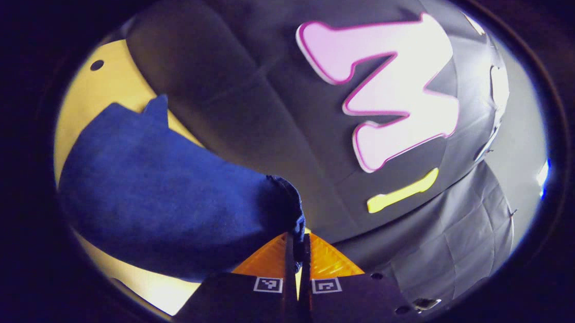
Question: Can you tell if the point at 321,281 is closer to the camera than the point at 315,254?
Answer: Yes

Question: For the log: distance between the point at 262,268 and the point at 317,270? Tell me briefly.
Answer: Approximately 0.030 m.

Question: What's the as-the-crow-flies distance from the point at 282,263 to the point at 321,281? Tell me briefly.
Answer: Roughly 0.029 m in a straight line.

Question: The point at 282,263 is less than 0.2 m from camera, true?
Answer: Yes

